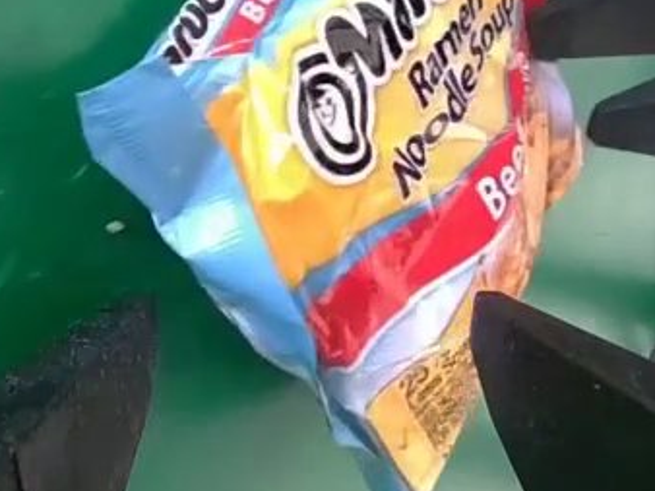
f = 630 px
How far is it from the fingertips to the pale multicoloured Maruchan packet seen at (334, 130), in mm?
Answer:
32 millimeters.
